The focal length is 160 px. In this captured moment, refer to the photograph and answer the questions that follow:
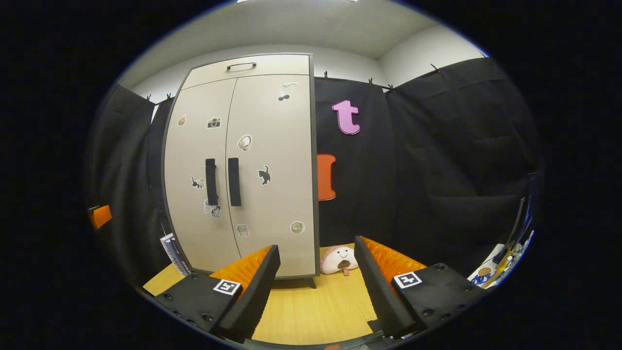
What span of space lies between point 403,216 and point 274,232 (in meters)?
0.84

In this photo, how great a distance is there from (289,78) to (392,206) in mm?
1055

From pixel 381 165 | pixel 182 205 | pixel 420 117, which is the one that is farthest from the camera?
pixel 381 165

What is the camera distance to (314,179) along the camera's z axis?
47.3 centimetres

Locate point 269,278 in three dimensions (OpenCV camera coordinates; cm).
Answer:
(-3.6, 9.5, 10.2)

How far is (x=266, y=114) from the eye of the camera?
0.43 metres

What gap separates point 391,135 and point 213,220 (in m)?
1.19

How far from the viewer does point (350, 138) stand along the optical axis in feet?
3.64

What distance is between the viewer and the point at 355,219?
1157 millimetres

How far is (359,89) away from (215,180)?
1.32 metres

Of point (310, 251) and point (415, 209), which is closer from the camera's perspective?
point (310, 251)

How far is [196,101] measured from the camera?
381mm

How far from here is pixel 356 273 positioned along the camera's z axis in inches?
25.30

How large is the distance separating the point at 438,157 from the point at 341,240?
98.3cm

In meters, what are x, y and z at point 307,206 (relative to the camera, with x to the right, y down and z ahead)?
(-0.013, 0.097, 0.478)

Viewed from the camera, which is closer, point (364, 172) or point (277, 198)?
point (277, 198)

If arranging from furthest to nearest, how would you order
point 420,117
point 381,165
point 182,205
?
point 381,165, point 420,117, point 182,205

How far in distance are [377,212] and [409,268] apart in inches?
43.82

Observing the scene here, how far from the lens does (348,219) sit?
1.15 meters

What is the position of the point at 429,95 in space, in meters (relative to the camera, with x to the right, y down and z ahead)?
(0.723, -0.580, 0.614)

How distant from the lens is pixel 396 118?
927mm

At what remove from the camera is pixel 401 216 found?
906 mm

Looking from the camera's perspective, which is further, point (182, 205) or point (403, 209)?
point (403, 209)
